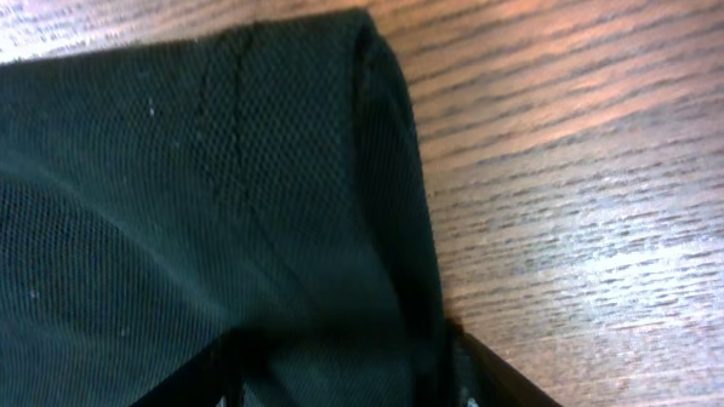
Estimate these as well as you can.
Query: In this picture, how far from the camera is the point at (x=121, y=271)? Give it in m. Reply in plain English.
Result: The distance between the lens and the point at (x=121, y=271) is 0.089 m.
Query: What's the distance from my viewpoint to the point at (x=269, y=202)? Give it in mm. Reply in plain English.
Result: The camera is separated from the point at (x=269, y=202) by 75 mm.
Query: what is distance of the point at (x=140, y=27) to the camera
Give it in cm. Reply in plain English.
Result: Along the camera's viewing axis, the point at (x=140, y=27) is 7.3 cm out.
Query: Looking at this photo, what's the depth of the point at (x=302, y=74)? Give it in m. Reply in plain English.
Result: The range from the camera to the point at (x=302, y=74) is 0.067 m.
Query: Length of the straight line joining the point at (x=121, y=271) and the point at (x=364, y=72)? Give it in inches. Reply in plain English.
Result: The distance separating the point at (x=121, y=271) and the point at (x=364, y=72) is roughly 2.8 in.
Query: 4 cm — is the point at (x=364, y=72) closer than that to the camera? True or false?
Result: False.
